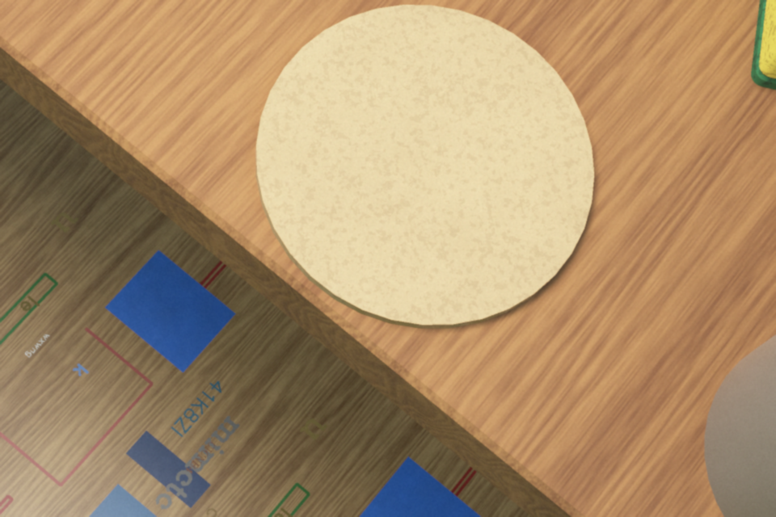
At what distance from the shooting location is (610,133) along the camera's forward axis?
1.565ft

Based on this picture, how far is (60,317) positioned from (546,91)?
756 mm

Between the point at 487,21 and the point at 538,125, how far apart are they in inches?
1.38

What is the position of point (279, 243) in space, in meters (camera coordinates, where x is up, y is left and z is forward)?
(0.004, 0.030, 0.452)

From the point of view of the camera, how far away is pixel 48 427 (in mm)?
1145

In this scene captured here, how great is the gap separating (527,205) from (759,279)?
0.232 feet

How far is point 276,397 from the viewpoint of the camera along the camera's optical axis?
1175 millimetres

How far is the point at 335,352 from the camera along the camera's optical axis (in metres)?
0.47

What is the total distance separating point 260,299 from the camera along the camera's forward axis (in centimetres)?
119.6

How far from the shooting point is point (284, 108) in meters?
0.46

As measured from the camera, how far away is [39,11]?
46.3 cm

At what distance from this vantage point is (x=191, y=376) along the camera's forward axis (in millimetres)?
1171

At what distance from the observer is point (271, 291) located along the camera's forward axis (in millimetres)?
467

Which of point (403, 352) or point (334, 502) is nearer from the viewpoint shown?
point (403, 352)

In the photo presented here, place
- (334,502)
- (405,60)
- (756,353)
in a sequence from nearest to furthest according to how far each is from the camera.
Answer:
(756,353), (405,60), (334,502)

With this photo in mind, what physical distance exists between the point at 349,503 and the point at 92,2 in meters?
0.74

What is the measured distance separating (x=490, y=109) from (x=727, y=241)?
0.08 meters

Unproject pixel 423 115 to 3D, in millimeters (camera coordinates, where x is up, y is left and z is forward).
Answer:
(40, -10, 466)

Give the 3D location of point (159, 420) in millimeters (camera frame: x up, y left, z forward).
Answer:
(-114, 161, 1158)

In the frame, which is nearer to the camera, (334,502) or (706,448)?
(706,448)

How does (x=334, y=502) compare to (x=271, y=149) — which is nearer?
(x=271, y=149)

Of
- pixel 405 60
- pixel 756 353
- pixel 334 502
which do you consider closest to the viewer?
pixel 756 353
